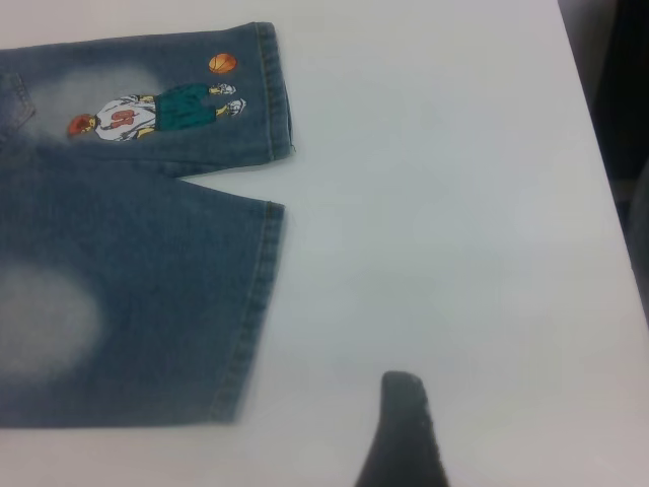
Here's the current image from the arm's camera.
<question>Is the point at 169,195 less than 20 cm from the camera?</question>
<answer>No.</answer>
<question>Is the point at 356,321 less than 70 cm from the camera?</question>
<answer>Yes.</answer>
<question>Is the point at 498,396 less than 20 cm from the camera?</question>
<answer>No.</answer>
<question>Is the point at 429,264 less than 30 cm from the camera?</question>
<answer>No.</answer>
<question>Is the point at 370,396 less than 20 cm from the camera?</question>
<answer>No.</answer>
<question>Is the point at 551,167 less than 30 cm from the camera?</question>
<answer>No.</answer>
